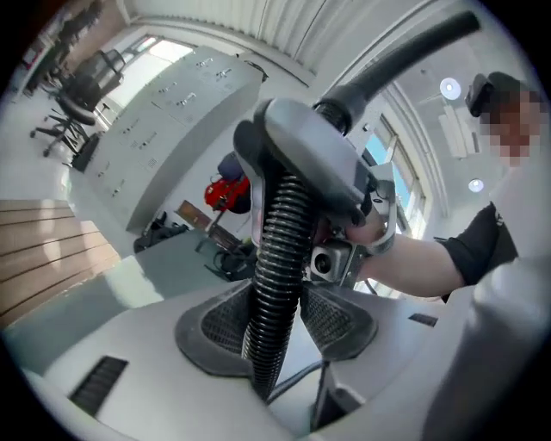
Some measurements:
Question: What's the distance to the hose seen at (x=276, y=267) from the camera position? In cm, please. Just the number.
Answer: 8.1

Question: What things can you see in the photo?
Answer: A ribbed black hose, a grey plastic head, gripper jaws, a person's arm, white lockers or cabinets, a black office chair, wooden slats and something red in the background.

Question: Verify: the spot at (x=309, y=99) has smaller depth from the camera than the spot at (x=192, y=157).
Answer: no

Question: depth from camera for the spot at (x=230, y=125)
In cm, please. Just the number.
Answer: 120.9

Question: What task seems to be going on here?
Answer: Gripping or handling a ribbed hose

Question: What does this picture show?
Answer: A fisheye view of a bright room shows a gripper's dark padded jaws around a ribbed black hose with a grey plastic head, while a person in a dark sleeve reaches in from the right.

